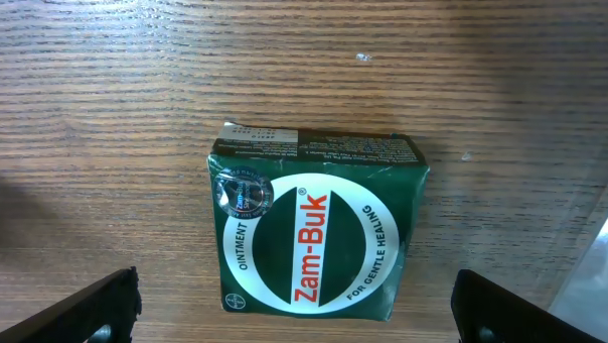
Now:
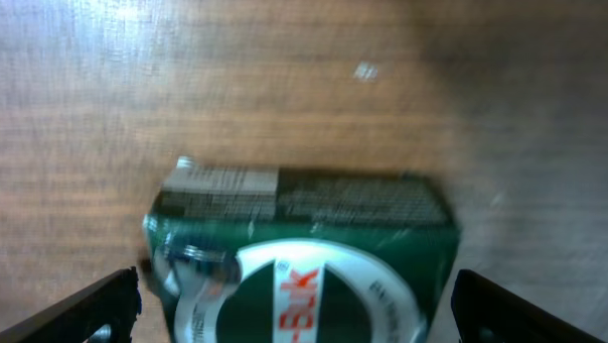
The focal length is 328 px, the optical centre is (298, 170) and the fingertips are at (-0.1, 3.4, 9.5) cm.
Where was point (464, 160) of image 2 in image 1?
[438, 124]
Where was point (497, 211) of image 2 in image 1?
[465, 166]
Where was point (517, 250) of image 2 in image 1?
[482, 199]
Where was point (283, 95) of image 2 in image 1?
[303, 74]
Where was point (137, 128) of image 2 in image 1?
[196, 99]
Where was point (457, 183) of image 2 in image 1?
[432, 142]
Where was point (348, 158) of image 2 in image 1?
[350, 123]
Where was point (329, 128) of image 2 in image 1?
[336, 99]
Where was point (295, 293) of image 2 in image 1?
[310, 212]
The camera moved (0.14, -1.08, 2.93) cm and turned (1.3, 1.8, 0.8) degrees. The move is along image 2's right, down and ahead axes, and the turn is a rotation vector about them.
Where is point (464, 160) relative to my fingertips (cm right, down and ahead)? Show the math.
Same point in image 1: (438, 124)
Lens distortion: small
Without the rotation = (438, 124) rotated by (-1.3, -1.8, -0.8) degrees = (425, 130)
Disparity in x = 425 − 464 = -39 px
Pixels from centre = 425 − 298 = 127 px
Depth = (focal length × move right − pixels from centre × move ahead) / disparity = (328 × 0.14 − 127 × 2.93) / (-39) = (45.92 − 372.11) / (-39) = -326.19 / (-39) = 8.4 cm
Right of the camera = (x − centre x) × depth / focal length = (464 − 298) × 8.4 / 328 = 4.3 cm
Down from the camera = (y − centre y) × depth / focal length = (160 − 170) × 8.4 / 328 = -0.3 cm
Offset = (right, down, depth) − fingertips = (4.3, -0.3, 8.4) − (-0.1, 3.4, 9.5) = (4.4, -3.7, -1.1) cm
Would the fingertips close on that exact spot? no
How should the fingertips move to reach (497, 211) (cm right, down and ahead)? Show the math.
Same point in image 1: (465, 166)
Lens distortion: small
Without the rotation = (465, 166) rotated by (-1.3, -1.8, -0.8) degrees = (452, 171)
Disparity in x = 452 − 497 = -45 px
Pixels from centre = 452 − 298 = 154 px
Depth = (focal length × move right − pixels from centre × move ahead) / disparity = (328 × 0.14 − 154 × 2.93) / (-45) = (45.92 − 451.22) / (-45) = -405.3 / (-45) = 9.0 cm
Right of the camera = (x − centre x) × depth / focal length = (497 − 298) × 9.0 / 328 = 5.5 cm
Down from the camera = (y − centre y) × depth / focal length = (211 − 170) × 9.0 / 328 = 1.1 cm
Offset = (right, down, depth) − fingertips = (5.5, 1.1, 9.0) − (-0.1, 3.4, 9.5) = (5.6, -2.3, -0.5) cm
Would the fingertips close on that exact spot? no
